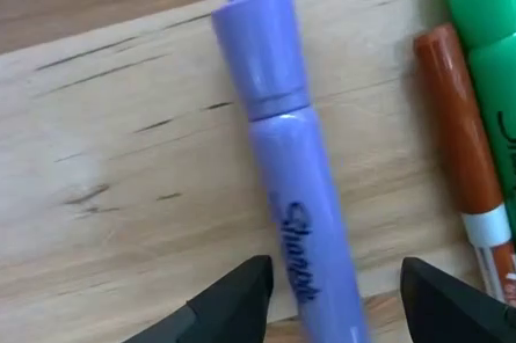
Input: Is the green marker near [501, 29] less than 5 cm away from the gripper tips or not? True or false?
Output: False
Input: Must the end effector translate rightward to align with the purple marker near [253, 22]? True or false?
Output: False
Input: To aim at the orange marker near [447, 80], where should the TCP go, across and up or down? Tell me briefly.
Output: Just 2.2 cm right and 5.4 cm up.
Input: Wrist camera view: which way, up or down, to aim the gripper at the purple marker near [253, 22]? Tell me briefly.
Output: Needs to go up.
